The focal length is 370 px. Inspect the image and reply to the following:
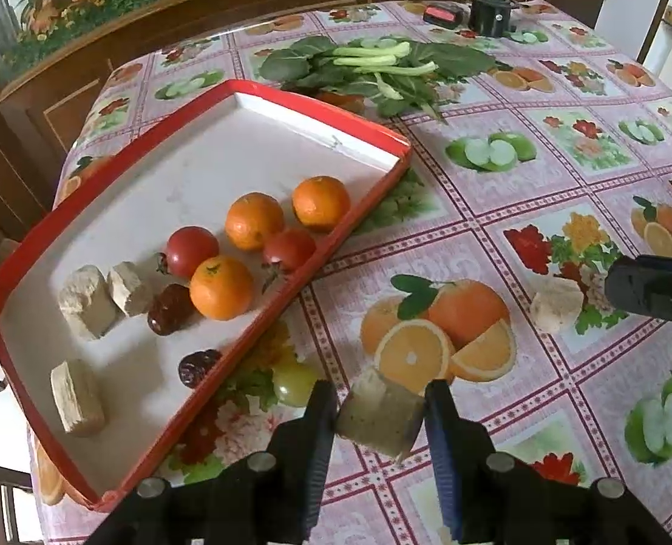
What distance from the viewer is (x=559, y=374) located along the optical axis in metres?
0.179

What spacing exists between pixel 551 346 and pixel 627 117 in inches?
13.85

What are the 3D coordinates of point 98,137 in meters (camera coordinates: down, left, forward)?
(-0.150, 0.264, 0.331)

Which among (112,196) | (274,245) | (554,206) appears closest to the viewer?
(274,245)

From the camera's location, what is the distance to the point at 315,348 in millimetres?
202

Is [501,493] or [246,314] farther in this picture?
[246,314]

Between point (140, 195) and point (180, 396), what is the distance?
0.172m

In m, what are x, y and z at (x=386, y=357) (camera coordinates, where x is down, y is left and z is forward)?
(0.046, -0.027, 0.196)

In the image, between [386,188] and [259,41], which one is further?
[259,41]

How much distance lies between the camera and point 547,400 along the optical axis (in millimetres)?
173

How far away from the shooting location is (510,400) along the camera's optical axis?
0.176 m

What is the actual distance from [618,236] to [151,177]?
14.93 inches

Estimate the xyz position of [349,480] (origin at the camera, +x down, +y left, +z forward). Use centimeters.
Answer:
(10.2, -0.4, 16.2)

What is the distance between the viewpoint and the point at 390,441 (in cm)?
9.8

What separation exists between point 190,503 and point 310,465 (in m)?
0.029

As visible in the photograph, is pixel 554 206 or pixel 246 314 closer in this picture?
pixel 246 314

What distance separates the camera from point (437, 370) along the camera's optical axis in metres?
0.189

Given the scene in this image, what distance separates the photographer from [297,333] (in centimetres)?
20.7

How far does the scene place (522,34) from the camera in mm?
438

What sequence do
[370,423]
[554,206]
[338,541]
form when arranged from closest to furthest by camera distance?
[370,423] → [338,541] → [554,206]

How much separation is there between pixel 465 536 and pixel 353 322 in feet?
0.505

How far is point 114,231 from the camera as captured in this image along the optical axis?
0.249 m

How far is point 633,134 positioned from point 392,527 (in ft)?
1.476
